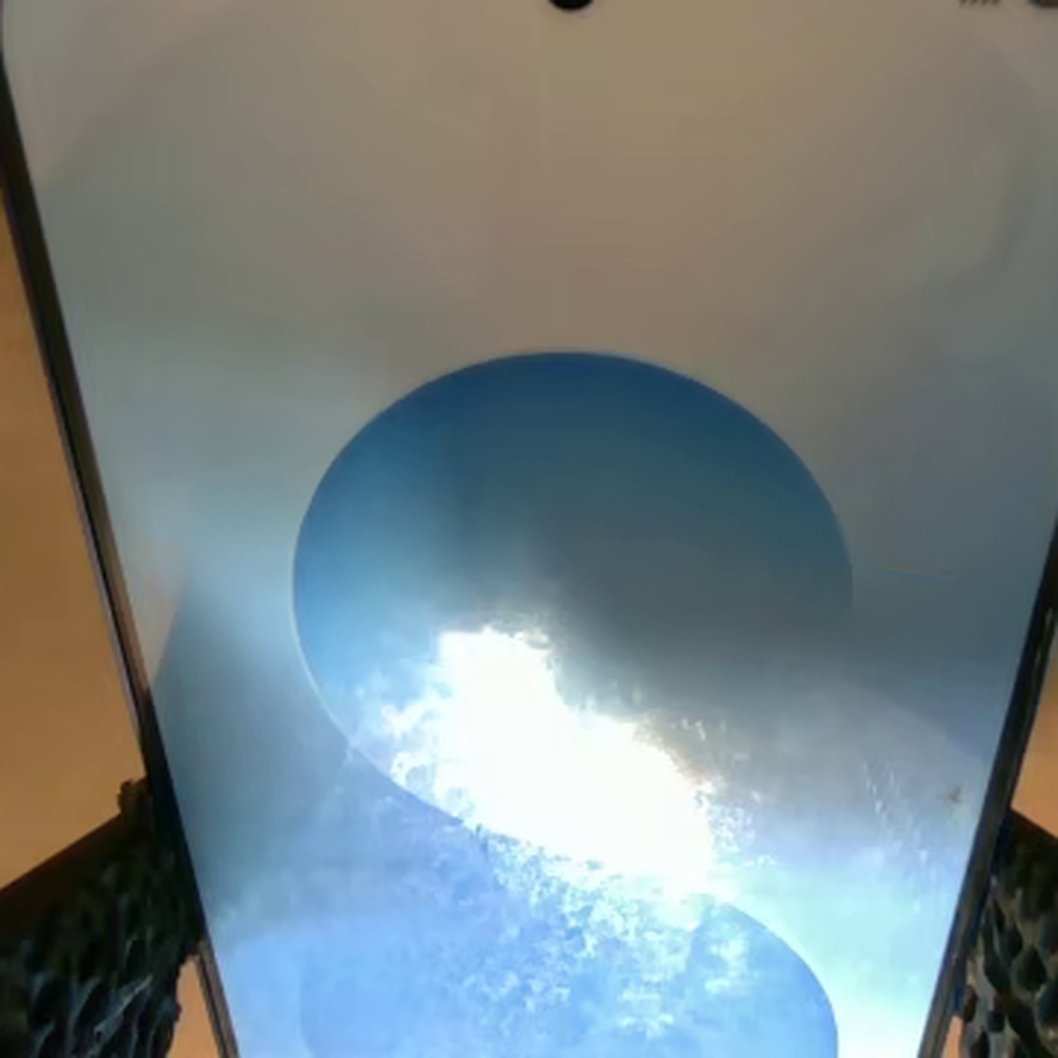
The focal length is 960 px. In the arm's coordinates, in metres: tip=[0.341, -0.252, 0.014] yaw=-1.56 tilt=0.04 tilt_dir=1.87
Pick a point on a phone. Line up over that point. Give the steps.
Phone: at (571, 592)
Where the gripper would land: (567, 867)
Gap right in the image ~ 0.000 m
Gap up in the image ~ 0.035 m
Image right, in the arm's axes = (cos(yaw), sin(yaw)) = (cos(-1.56), sin(-1.56)) = (0.011, -1.000)
Image up, in the arm's axes = (-sin(yaw), cos(yaw)) = (1.000, 0.011)
Move = gap right * image right + gap up * image up = 0.000 * (0.011, -1.000) + 0.035 * (1.000, 0.011) = (0.035, 0.000) m
Goal = tip + move = (0.341, -0.252) + (0.035, 0.000) = (0.376, -0.252) m
Distance to move = sqrt(0.035**2 + 0.000**2) = 0.035 m
Lined up before the move (within 0.02 m)? 0.035 >= 0.02, so no
